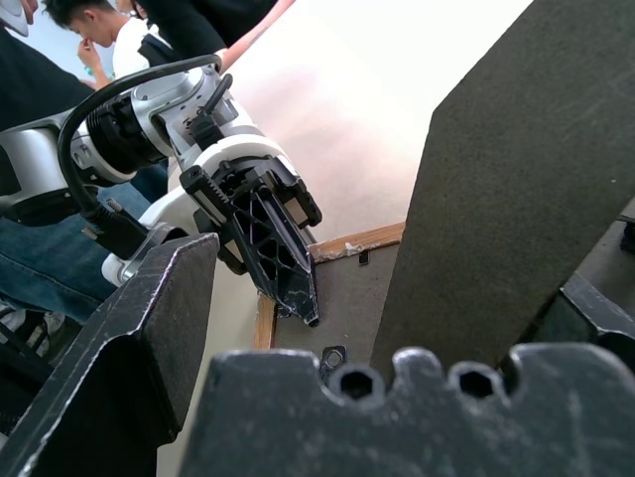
how far is it the stand at pixel 516,180 to the spot at 251,344
(Unit: cm)
approx. 20.7 centimeters

How far is it from the spot at 586,297 over to the spot at 50,198? (Unit: cm)
approx. 29.5 centimeters

The spot at 448,18 or the spot at 524,286, farther from camera?
the spot at 448,18

Estimate how far from the lens the stand at pixel 516,180 is. (Unit: cm)
approx. 7.2 centimeters

